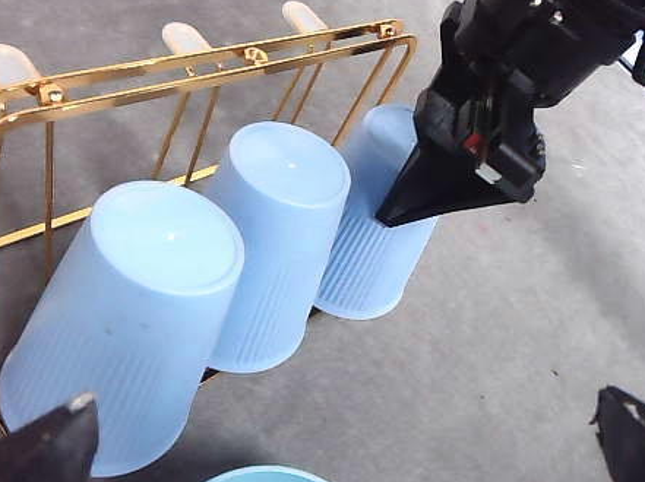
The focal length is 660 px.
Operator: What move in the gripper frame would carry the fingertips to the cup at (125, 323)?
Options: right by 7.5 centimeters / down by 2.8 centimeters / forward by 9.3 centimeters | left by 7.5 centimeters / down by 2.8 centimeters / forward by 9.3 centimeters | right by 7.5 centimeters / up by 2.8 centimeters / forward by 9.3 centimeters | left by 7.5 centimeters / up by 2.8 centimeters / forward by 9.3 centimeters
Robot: left by 7.5 centimeters / down by 2.8 centimeters / forward by 9.3 centimeters
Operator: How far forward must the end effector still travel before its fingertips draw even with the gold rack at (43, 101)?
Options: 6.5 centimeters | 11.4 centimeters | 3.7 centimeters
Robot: 11.4 centimeters
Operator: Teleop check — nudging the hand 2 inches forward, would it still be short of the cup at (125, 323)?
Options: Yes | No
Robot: Yes
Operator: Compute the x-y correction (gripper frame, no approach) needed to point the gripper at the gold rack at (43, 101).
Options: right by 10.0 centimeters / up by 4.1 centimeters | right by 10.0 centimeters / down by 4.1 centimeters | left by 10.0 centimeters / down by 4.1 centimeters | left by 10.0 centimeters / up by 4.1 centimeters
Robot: left by 10.0 centimeters / up by 4.1 centimeters
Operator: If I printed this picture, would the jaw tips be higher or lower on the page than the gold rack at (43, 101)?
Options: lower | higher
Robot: lower
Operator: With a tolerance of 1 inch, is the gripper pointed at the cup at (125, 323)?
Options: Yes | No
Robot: No
